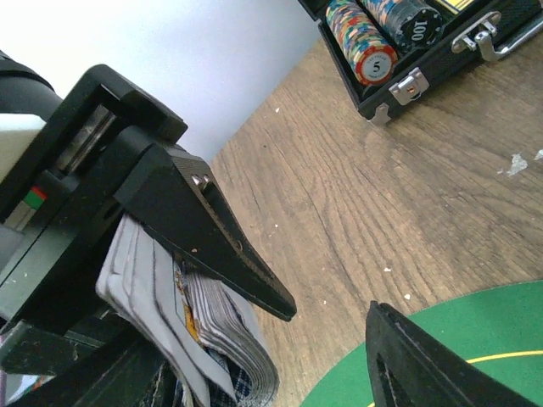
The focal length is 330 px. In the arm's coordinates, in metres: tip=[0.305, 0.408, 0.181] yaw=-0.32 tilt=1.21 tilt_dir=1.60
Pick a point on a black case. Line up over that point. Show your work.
Black case: at (515, 20)
Where the gripper would land: (463, 385)
Offset right in the picture ≈ 0.119 m
Offset up in the picture ≈ 0.226 m
Picture right, in the arm's axes = (cos(yaw), sin(yaw)) = (cos(-0.32), sin(-0.32)) = (0.949, -0.315)
Picture up, in the arm's axes = (-sin(yaw), cos(yaw)) = (0.315, 0.949)
Move = offset right × picture right + offset up × picture up = 0.119 × (0.949, -0.315) + 0.226 × (0.315, 0.949) = (0.184, 0.177) m
Goal = tip + move = (0.305, 0.408) + (0.184, 0.177) = (0.489, 0.585) m
Distance to move = √(0.184² + 0.177²) = 0.255 m
Lined up to begin with (within 0.02 m)? 0.255 ≥ 0.02, so no
